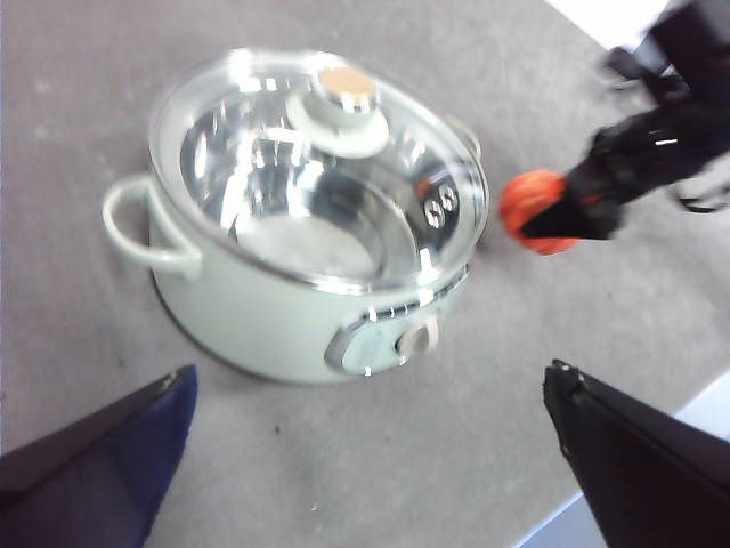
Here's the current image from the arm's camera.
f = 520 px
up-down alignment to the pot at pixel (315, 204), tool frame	4.0 cm down
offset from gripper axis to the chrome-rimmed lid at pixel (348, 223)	2.4 cm to the left / 5.7 cm down
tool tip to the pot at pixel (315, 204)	38.2 cm
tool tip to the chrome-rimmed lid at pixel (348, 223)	37.8 cm
